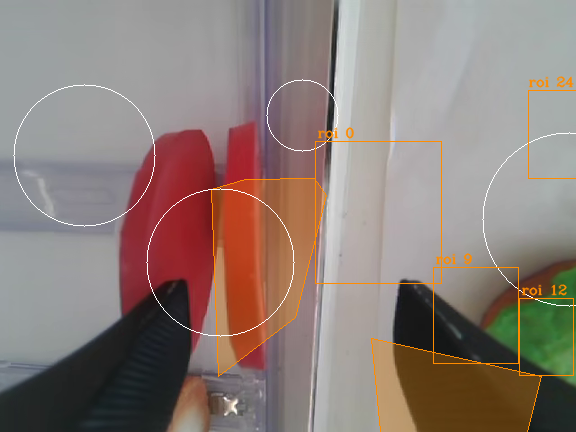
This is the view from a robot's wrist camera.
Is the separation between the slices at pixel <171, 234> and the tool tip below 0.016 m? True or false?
False.

